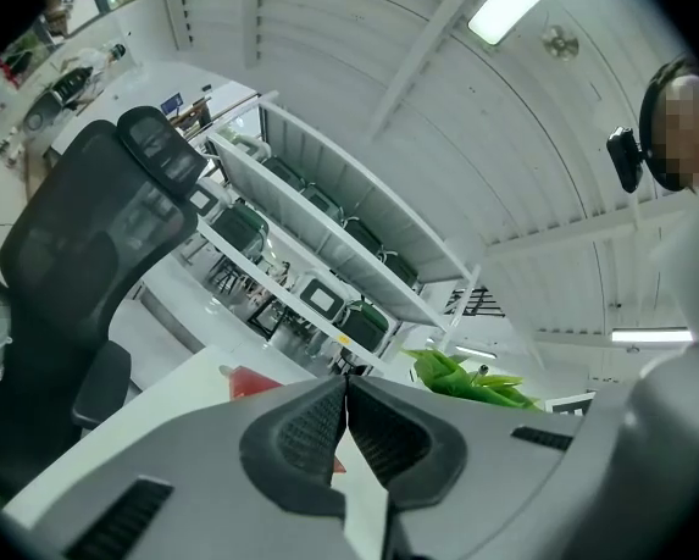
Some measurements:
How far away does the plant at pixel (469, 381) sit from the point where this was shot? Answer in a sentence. From where the picture was taken, the plant at pixel (469, 381) is about 19.4 centimeters away.
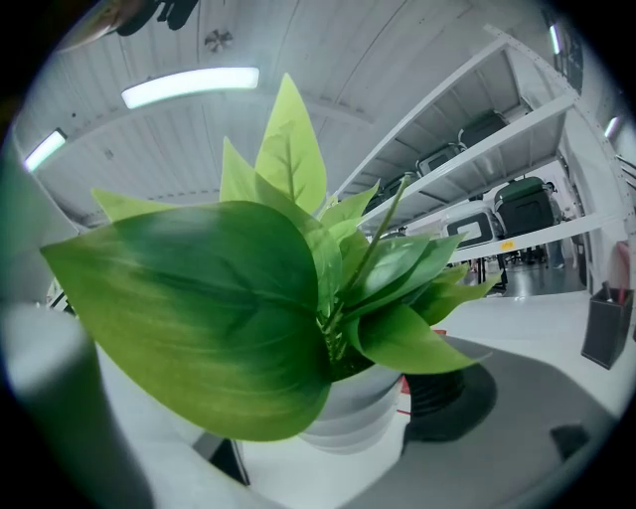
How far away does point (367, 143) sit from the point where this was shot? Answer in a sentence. From where the picture was taken, point (367, 143) is about 194.3 centimeters away.
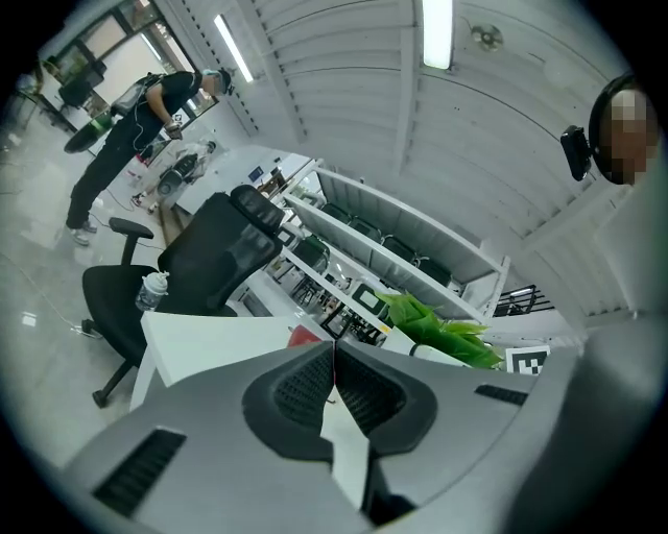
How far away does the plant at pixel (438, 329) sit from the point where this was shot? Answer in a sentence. From where the picture was taken, the plant at pixel (438, 329) is about 18.2 centimeters away.
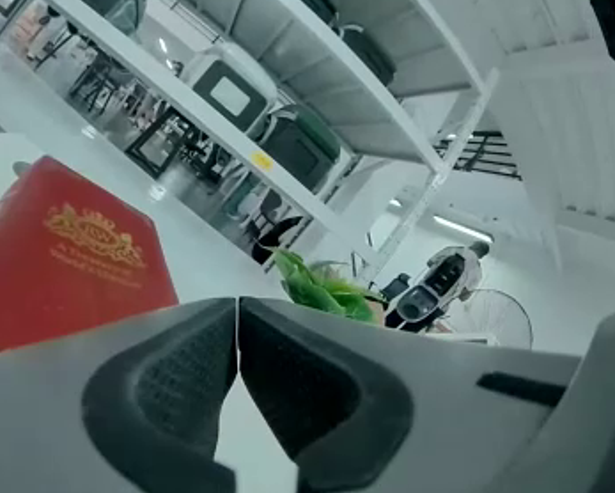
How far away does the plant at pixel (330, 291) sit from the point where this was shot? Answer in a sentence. From where the picture was taken, the plant at pixel (330, 291) is about 39.0 centimeters away.
